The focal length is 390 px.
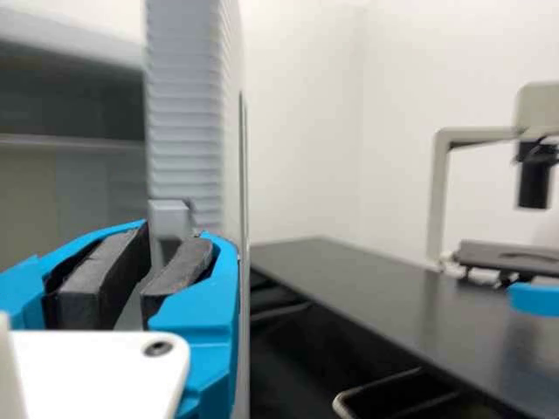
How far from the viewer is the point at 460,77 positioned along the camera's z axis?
790 millimetres

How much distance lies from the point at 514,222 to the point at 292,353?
1.543 ft

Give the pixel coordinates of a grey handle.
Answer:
(171, 216)

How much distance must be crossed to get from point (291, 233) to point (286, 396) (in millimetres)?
447

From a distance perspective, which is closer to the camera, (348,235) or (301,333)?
(301,333)

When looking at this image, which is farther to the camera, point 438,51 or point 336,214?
point 336,214

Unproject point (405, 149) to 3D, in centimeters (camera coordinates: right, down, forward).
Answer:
(29.6, -13.3, 91.0)

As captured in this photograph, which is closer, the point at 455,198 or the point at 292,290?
the point at 292,290

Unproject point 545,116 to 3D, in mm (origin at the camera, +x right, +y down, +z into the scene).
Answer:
(399, -135, 587)

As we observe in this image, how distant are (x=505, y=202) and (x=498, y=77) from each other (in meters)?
0.233

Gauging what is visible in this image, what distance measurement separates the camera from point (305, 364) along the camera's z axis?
0.587 meters

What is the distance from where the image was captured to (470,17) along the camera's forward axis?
0.764m

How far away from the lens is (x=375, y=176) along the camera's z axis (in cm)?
99.0

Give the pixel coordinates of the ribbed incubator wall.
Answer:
(186, 104)

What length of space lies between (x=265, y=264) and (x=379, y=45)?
0.615 metres

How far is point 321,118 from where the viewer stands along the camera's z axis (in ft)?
3.077

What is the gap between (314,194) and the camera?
3.088 ft

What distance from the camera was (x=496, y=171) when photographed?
2.421 feet

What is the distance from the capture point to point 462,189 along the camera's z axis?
791mm
